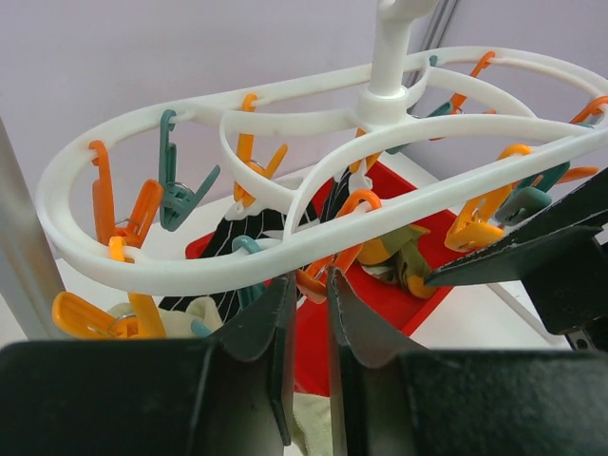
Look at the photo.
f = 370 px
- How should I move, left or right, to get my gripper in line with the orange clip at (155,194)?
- Left
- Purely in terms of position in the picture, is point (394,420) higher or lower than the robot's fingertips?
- Lower
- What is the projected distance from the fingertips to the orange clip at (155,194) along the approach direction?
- About 3.9 cm
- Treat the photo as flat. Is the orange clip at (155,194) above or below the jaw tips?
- Above
